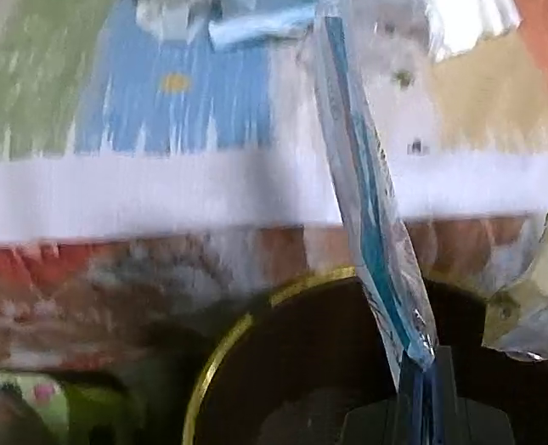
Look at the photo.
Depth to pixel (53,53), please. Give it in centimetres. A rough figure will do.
Maybe 32 centimetres.
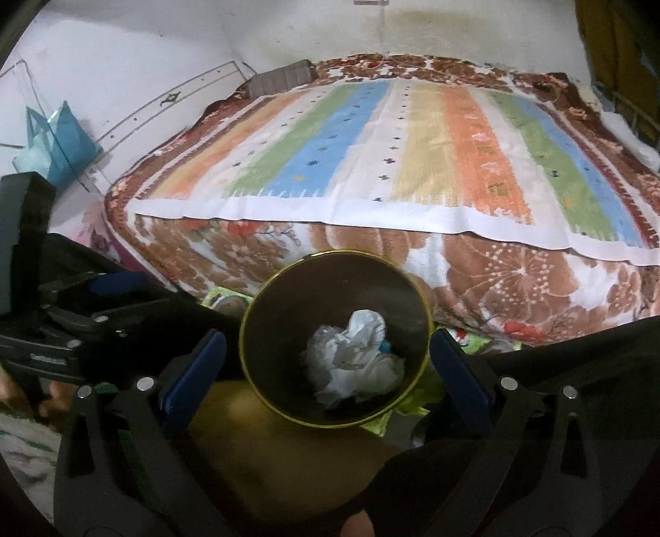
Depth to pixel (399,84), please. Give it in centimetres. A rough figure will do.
Maybe 77 centimetres.
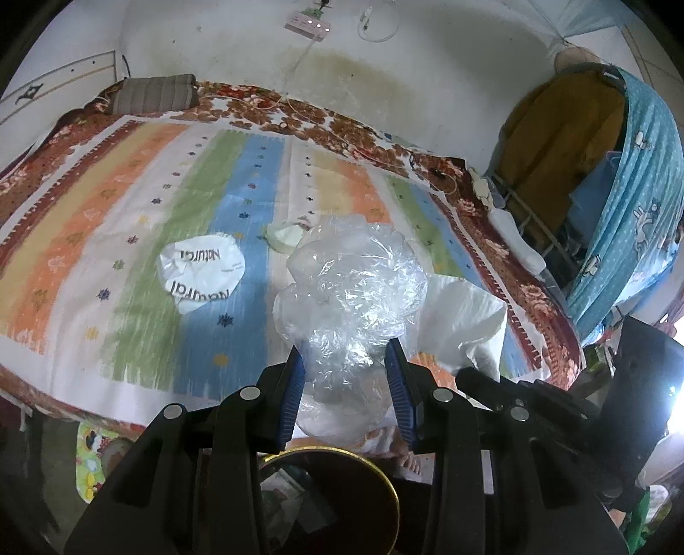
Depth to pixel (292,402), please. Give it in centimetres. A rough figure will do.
Maybe 8 centimetres.
